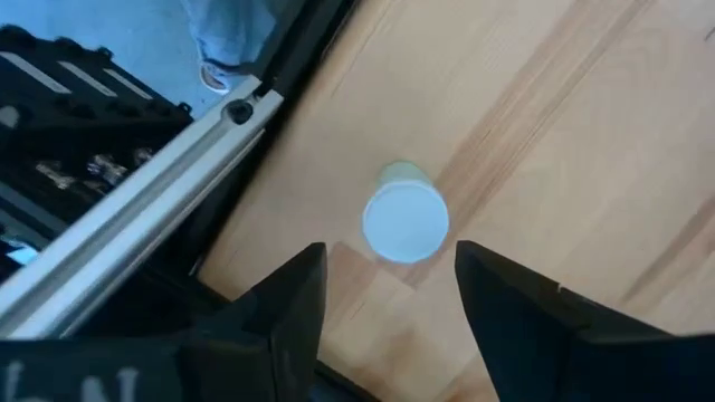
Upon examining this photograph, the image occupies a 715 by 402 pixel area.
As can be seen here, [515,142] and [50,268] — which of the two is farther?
[515,142]

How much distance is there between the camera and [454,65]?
0.525 ft

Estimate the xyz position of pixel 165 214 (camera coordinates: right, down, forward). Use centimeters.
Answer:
(-7.0, 0.6, 13.4)

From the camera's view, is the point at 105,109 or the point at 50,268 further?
the point at 105,109

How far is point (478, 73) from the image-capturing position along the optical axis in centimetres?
16.0

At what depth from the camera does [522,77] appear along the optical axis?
15.8cm

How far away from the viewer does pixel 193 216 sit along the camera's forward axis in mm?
182

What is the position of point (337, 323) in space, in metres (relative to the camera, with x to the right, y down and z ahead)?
(-0.009, 0.067, 0.196)

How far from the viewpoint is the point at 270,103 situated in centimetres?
16.5

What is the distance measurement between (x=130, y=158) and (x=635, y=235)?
0.33 metres

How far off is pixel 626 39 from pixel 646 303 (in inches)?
4.75

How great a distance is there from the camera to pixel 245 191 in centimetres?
18.7

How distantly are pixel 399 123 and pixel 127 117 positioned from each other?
0.22 metres

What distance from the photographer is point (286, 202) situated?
0.18 meters

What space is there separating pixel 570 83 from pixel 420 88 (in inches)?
2.51

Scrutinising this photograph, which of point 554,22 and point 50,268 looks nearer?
point 50,268

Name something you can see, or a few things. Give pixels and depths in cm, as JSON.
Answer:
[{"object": "black frame rail", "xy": [220, 199], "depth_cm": 18.4}, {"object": "white cap", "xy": [404, 219], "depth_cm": 11.0}]

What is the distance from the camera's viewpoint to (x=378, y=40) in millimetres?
162
